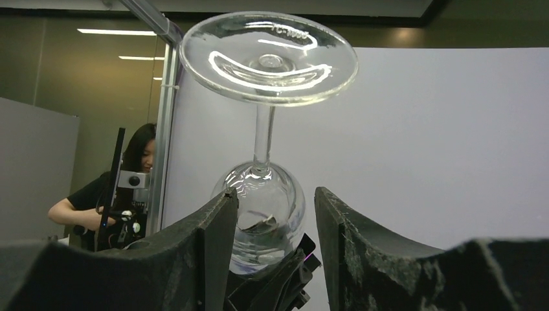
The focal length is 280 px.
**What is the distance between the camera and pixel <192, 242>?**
about 0.078 m

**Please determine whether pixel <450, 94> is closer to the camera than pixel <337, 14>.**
yes

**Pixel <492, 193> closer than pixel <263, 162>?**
no

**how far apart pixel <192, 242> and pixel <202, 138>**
about 0.608 m

